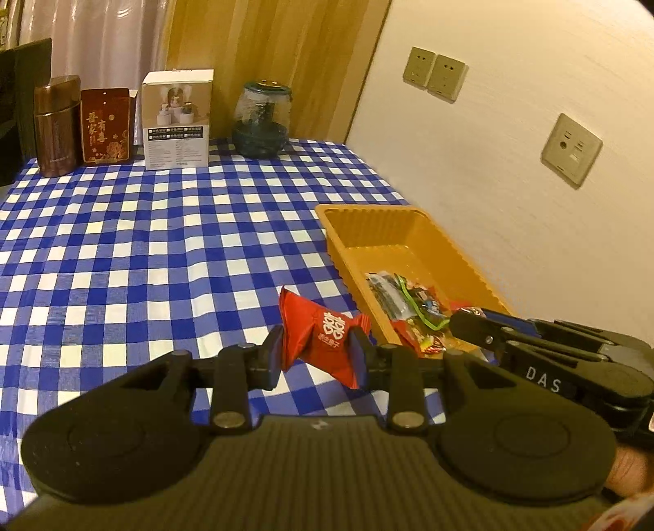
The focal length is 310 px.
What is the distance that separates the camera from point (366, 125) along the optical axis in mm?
754

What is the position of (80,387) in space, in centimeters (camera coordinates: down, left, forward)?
(13.0, 23.8, 21.6)

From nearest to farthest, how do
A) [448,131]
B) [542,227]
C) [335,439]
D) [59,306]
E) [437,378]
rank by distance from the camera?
[335,439], [437,378], [59,306], [542,227], [448,131]

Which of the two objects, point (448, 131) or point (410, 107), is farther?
point (410, 107)

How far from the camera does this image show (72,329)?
0.26m

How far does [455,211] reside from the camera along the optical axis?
21.60 inches

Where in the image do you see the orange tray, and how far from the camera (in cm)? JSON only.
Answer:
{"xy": [368, 212], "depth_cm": 46.5}

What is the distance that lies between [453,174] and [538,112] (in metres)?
0.22

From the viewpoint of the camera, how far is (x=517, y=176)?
0.42 metres

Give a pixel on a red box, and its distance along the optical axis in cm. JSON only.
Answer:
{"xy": [107, 124], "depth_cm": 44.8}

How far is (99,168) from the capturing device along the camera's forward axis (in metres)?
0.49

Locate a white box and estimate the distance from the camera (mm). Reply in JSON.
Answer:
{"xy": [178, 118], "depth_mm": 481}

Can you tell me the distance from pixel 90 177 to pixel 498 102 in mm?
773

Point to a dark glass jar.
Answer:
(262, 118)

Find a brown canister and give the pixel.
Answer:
(57,126)

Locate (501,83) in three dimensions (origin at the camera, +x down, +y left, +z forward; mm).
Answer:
(-306, -322, 400)

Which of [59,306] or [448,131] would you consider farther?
[448,131]

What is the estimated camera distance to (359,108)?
76.7 cm

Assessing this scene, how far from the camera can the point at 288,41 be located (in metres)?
0.57

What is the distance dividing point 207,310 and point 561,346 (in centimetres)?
33.7

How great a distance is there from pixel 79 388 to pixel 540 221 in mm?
649

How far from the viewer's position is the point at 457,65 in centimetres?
46.7
